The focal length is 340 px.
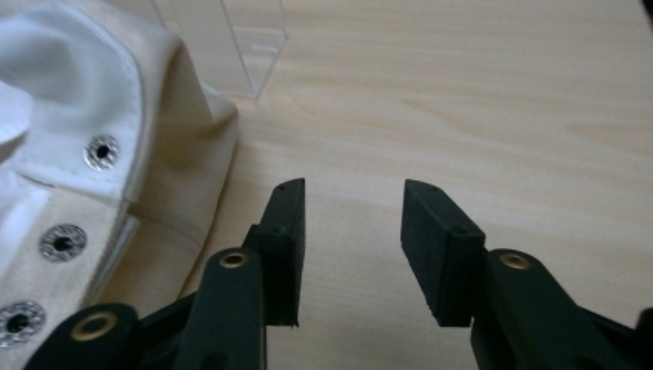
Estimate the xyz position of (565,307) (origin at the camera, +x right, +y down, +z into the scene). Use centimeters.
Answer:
(4.1, 2.1, 5.6)

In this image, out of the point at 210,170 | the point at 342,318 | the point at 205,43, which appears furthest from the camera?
the point at 205,43

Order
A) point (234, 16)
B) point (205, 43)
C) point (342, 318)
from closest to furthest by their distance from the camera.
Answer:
point (342, 318), point (205, 43), point (234, 16)

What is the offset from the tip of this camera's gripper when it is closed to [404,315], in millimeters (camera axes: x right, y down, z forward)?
(23, 46, 22)

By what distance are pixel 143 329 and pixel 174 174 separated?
85mm

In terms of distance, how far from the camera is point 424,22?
22.1 centimetres

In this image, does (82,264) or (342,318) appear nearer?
(82,264)

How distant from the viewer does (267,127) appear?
189 millimetres

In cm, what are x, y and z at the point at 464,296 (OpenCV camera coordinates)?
(3.1, 2.5, 7.5)

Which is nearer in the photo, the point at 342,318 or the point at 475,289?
the point at 475,289

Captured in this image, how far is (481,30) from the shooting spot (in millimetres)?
213

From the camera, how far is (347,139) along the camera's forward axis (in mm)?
180

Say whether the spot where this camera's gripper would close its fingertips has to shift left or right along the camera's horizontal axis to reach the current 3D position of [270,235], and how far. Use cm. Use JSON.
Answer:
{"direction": "left", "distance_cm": 2.1}

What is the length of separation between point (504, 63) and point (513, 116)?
0.040 meters

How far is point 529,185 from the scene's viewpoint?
15.7 centimetres

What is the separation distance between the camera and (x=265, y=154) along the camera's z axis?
180 millimetres

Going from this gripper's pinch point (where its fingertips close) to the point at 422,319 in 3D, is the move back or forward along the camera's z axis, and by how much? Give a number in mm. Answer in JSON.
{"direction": "forward", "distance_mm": 20}

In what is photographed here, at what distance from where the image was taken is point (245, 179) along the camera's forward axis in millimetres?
173

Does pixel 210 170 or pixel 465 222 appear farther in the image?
pixel 210 170

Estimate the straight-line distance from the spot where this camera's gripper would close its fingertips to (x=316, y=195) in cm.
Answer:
5.4

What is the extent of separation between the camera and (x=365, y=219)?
156 mm

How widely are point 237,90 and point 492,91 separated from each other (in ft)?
0.481

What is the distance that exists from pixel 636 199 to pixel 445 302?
0.135 m

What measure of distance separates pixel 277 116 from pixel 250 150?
0.027 m

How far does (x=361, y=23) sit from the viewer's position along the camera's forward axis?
22.6cm

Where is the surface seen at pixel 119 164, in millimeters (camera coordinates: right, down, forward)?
(-56, -6, 90)
